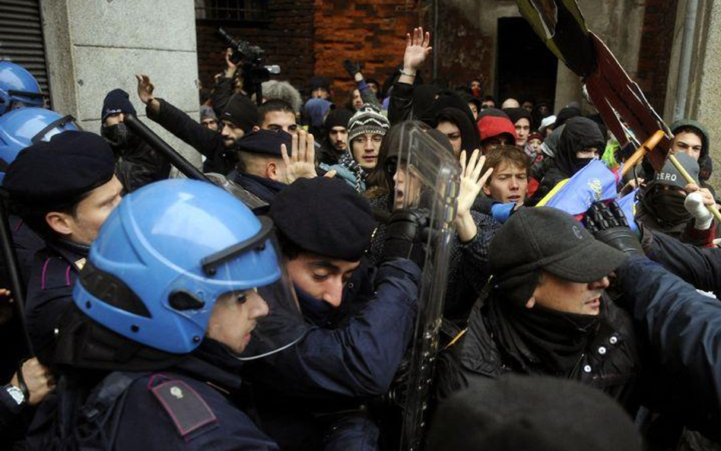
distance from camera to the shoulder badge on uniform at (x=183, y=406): 1.36 m
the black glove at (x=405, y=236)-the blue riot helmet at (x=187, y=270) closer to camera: the blue riot helmet
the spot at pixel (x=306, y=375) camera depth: 1.63 m
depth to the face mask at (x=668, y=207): 2.82 m
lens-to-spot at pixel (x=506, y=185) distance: 2.81 m
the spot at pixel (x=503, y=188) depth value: 2.81 m
